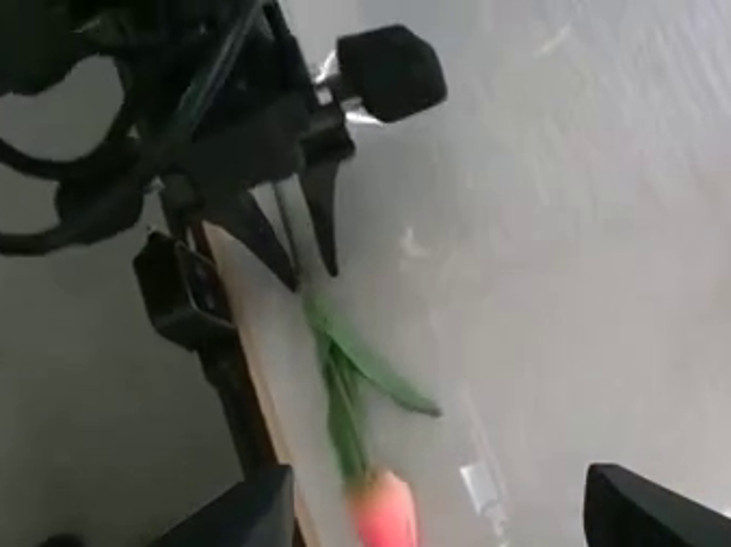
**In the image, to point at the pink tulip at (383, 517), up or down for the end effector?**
down

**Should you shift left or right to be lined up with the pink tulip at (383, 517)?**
left

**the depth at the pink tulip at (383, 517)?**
348 mm

